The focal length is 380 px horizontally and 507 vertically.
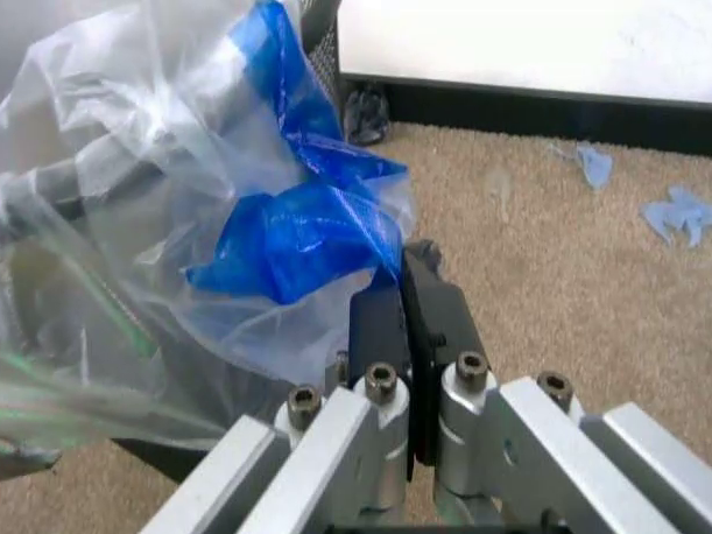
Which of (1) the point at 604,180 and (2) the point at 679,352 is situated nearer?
(2) the point at 679,352

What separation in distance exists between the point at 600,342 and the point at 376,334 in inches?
13.72

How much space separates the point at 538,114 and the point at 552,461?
49.9cm

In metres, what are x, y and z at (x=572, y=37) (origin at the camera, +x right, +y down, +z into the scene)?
(0.249, -0.197, 0.430)

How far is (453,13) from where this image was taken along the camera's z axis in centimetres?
44.5

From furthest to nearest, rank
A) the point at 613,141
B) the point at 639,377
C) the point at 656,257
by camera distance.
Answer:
the point at 613,141
the point at 656,257
the point at 639,377

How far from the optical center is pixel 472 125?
0.512m

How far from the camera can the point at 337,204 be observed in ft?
0.392

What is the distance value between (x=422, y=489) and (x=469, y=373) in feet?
0.836

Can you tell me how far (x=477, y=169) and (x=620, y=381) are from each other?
241mm

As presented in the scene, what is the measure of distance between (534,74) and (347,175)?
1.427ft

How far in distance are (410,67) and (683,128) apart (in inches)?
13.25

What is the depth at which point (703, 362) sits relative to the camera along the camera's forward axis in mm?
340

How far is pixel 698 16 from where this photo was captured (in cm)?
39.1

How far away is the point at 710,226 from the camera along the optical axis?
41.0 centimetres

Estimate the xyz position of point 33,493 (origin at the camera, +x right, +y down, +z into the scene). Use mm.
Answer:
(-284, 150, 328)

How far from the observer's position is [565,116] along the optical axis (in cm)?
47.6

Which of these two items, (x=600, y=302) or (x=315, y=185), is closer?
(x=315, y=185)

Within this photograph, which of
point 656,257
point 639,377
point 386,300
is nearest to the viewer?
point 386,300

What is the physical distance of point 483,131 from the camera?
0.512 metres

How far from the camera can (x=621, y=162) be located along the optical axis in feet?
1.530

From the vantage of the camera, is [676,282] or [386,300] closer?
[386,300]

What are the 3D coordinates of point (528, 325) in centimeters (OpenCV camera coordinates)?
(17.1, 4.4, 37.2)
